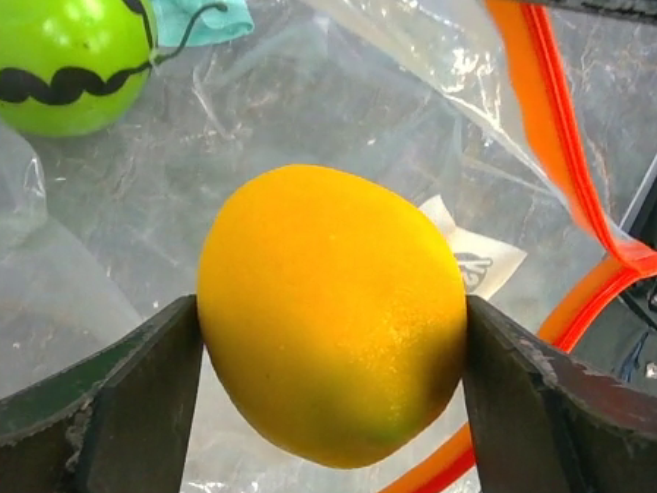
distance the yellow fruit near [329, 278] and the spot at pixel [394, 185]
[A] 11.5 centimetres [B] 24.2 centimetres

B

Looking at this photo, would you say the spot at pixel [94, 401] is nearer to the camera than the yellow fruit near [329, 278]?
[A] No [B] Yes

B

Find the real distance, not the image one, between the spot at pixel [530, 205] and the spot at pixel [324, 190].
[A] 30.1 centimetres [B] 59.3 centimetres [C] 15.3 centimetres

A

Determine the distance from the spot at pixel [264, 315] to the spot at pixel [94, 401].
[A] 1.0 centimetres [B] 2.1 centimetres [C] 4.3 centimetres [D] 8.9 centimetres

C

